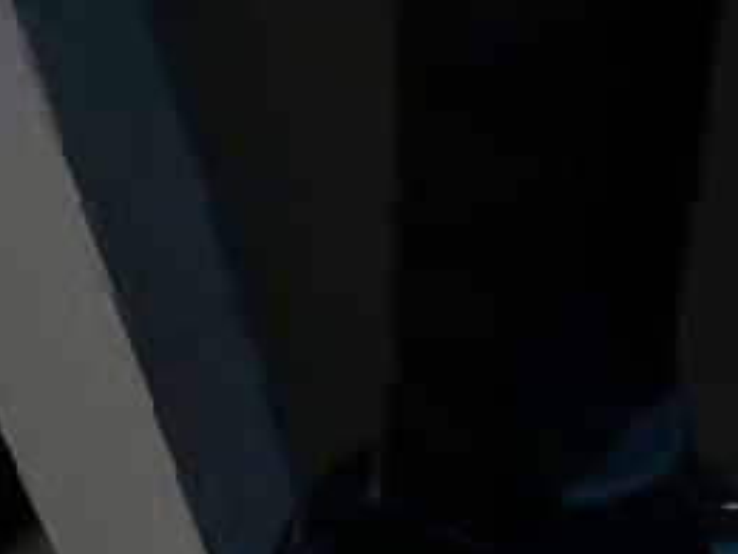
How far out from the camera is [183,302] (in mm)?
550

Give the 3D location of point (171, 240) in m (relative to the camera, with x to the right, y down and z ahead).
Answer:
(-0.092, -0.017, 0.543)

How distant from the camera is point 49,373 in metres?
0.58

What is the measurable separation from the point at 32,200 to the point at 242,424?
0.15m

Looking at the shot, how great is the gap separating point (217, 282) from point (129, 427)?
83 millimetres

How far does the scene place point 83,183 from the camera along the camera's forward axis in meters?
0.51

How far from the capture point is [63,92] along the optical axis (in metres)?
0.50

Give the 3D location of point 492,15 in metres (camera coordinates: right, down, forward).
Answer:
(0.007, -0.014, 0.064)

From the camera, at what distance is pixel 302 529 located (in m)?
0.08

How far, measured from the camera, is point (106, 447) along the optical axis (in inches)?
22.80

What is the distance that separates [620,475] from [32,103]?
464mm

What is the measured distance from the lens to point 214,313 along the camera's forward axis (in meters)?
0.56

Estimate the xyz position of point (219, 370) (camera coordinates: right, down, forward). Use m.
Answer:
(-0.074, 0.047, 0.567)

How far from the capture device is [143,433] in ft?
1.82

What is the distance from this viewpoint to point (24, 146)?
0.51m
